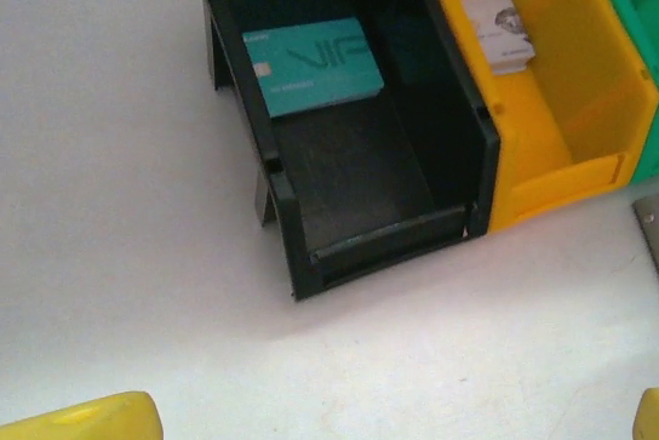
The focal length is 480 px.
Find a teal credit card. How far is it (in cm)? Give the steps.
Location: (313, 64)
Edges: (305, 24), (322, 106)
Apparent size = √((322 - 305)² + (106 - 24)²) = 84 px
Physical size ≈ 5.4 cm
Distance from the camera = focal length × physical size / apparent size = 480 × 5.4 / 84 = 30.9 cm
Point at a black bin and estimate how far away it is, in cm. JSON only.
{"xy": [380, 180], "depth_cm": 29.9}
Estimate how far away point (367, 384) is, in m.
0.273
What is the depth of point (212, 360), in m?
0.252
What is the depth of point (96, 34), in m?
0.278
